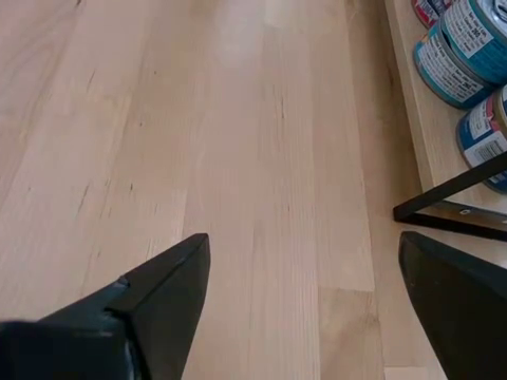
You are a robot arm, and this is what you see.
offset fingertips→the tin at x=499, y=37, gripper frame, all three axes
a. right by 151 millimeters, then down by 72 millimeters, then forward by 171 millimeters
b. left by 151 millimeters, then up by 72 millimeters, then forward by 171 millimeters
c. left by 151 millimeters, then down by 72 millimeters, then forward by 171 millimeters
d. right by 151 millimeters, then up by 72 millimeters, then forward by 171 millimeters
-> d
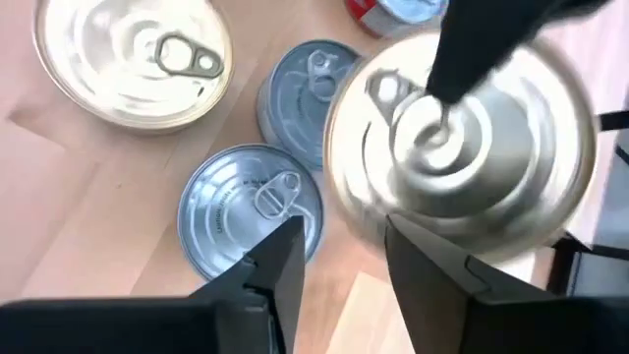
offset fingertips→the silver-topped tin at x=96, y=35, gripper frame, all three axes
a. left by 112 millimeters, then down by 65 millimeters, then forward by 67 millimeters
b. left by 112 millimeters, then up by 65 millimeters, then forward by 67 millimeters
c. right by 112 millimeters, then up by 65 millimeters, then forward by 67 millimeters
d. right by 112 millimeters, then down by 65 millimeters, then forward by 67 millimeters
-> b
